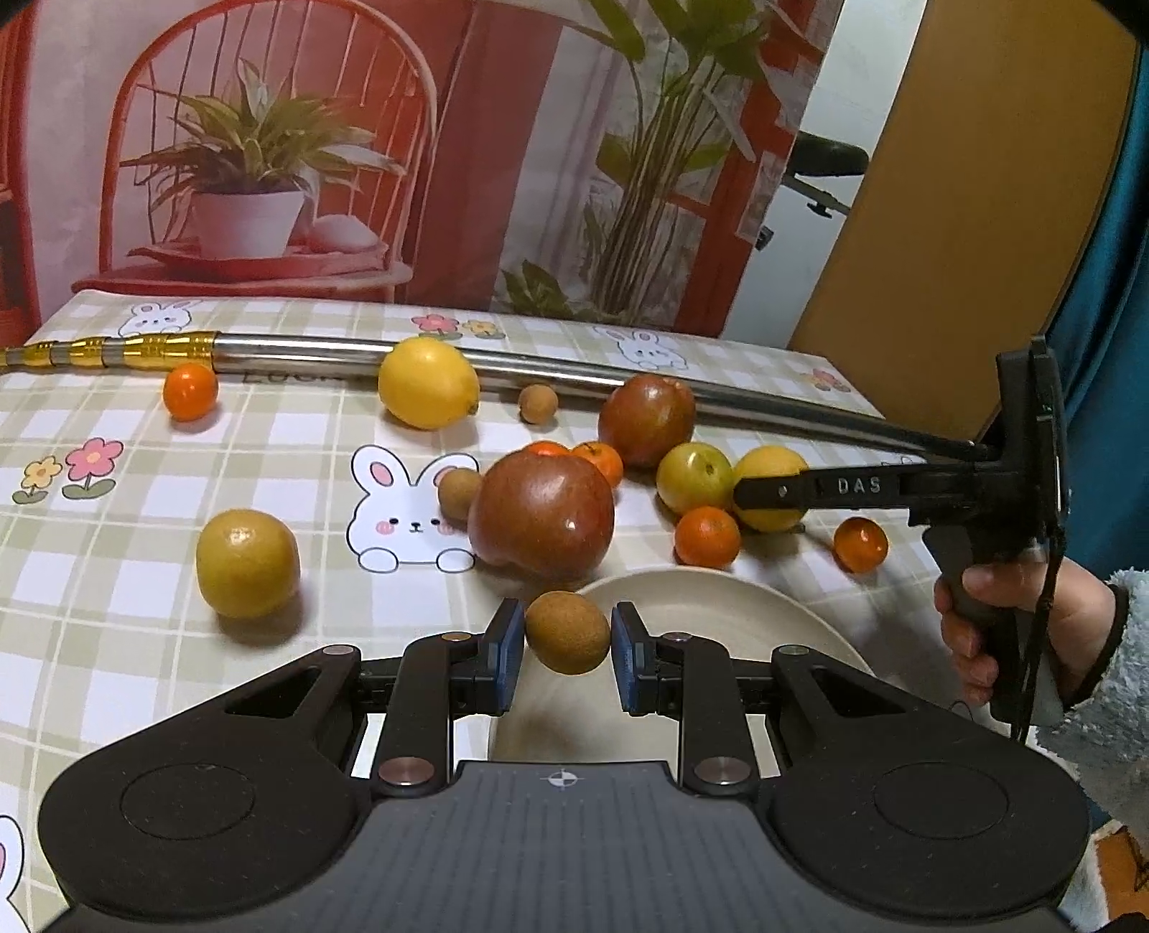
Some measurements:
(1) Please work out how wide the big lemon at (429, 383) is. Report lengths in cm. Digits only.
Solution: 5.5
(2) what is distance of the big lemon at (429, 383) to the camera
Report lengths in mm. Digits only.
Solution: 294
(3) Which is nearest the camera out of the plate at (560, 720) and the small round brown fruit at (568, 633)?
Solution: small round brown fruit
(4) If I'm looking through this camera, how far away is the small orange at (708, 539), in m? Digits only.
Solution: 0.275
